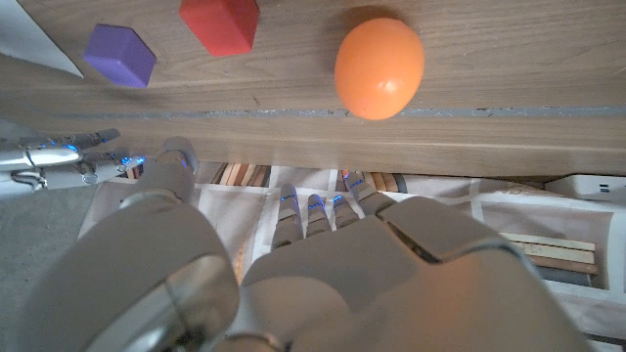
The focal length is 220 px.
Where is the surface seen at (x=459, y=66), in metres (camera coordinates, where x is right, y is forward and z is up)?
(0.151, 0.219, 0.105)

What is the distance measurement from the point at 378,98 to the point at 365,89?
0.012 m

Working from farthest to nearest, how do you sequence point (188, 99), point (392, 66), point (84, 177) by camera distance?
1. point (188, 99)
2. point (84, 177)
3. point (392, 66)

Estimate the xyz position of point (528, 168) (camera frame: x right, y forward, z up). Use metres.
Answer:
(0.410, 0.407, 0.021)

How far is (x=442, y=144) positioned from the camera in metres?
0.368

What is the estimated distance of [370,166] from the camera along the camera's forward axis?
0.513 meters

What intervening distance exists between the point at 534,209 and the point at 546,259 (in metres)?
0.084

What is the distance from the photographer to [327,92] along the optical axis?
28.4 centimetres

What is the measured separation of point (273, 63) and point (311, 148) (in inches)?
8.89

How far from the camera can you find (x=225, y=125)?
0.419m

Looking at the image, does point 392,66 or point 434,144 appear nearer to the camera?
point 392,66

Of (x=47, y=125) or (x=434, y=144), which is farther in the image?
(x=47, y=125)

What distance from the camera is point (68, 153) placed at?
24.3cm

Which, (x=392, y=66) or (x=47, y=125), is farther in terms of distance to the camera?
(x=47, y=125)

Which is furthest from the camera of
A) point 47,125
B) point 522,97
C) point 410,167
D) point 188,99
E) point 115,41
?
point 47,125

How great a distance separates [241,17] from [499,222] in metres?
0.540

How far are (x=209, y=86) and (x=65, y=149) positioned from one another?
17.2cm

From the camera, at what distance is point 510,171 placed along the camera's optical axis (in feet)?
1.415

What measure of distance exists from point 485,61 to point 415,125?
123 millimetres

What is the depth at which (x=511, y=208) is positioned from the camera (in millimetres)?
434

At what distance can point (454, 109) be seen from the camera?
0.279 metres

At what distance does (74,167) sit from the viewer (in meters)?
0.265

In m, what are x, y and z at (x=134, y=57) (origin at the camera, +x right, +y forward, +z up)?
(-0.185, 0.234, 0.122)
